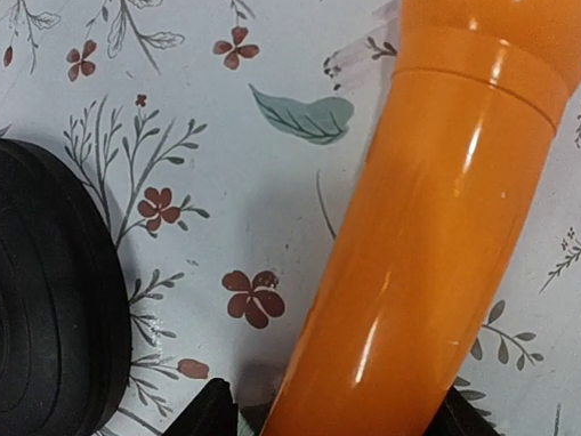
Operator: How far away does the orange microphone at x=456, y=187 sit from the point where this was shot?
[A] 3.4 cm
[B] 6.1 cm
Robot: [B] 6.1 cm
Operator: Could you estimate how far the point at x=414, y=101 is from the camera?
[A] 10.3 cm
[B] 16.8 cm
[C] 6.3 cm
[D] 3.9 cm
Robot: [C] 6.3 cm
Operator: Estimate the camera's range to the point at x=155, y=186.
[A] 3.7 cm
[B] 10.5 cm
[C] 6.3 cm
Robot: [B] 10.5 cm
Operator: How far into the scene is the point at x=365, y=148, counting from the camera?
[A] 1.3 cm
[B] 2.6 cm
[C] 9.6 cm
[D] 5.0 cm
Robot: [C] 9.6 cm
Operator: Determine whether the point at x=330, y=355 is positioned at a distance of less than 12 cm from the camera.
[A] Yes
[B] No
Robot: [A] Yes
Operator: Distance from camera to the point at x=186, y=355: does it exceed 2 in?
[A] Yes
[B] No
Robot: [A] Yes
